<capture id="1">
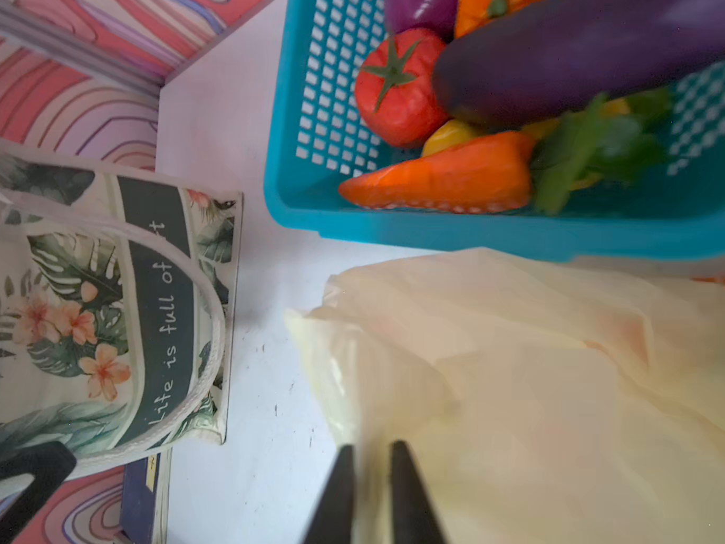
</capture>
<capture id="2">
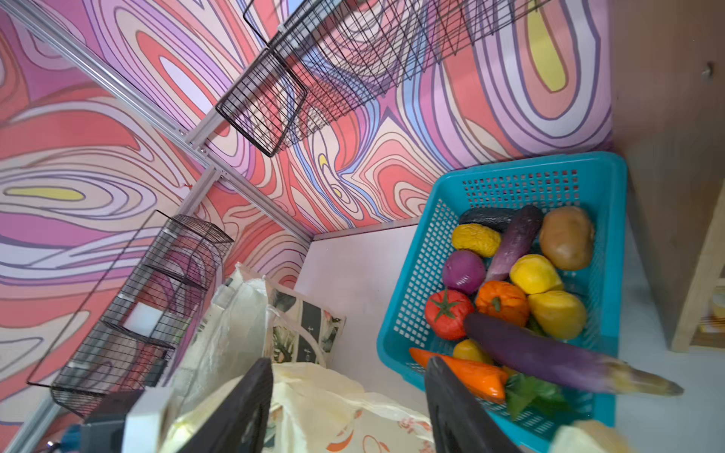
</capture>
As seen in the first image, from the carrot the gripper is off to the left.
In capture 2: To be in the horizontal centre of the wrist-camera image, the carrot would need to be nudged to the left.
